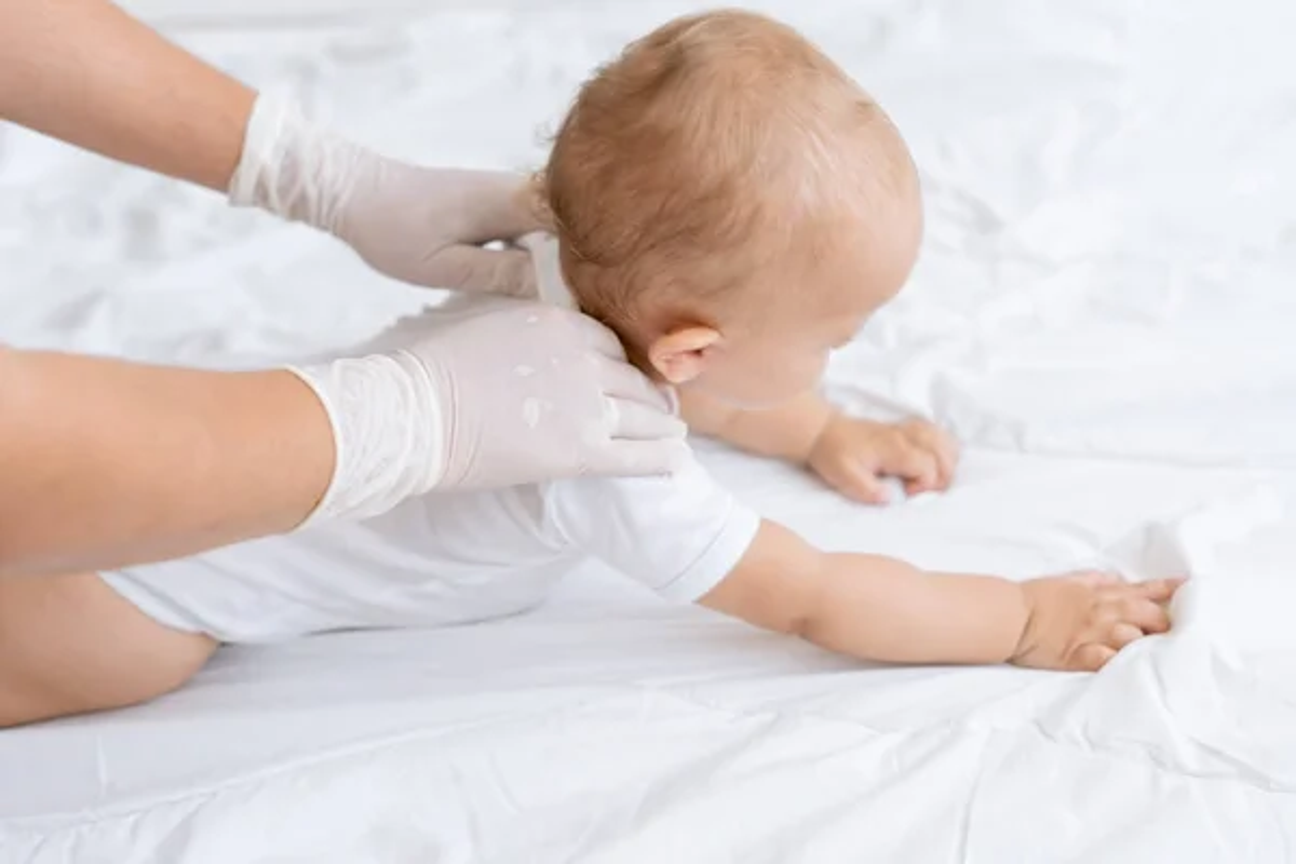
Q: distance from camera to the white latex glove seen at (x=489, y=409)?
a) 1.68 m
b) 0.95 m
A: b)
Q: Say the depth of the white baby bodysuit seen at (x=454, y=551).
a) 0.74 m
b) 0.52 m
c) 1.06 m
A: c)
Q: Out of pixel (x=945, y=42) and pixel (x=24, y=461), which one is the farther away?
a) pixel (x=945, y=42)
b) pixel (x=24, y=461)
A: a)
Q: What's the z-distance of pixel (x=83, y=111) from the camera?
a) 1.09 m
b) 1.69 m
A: a)
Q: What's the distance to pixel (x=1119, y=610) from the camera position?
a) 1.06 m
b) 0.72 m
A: a)
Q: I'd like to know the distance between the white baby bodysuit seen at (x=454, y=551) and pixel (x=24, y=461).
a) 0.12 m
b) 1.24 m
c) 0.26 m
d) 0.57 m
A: c)
